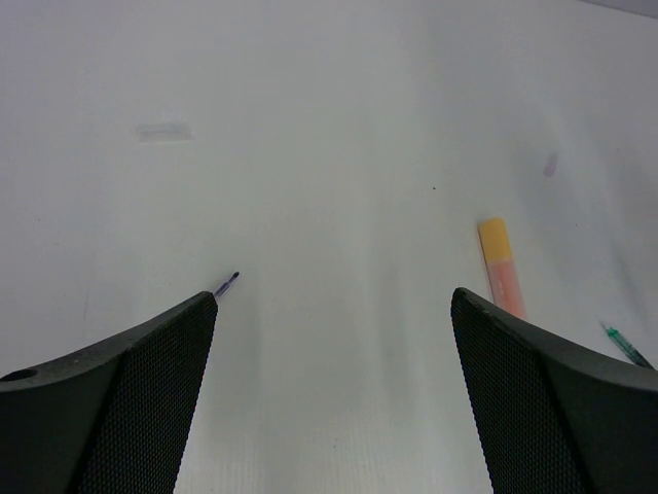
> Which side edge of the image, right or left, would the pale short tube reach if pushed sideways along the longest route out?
Right
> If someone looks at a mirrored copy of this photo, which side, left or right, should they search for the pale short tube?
Right
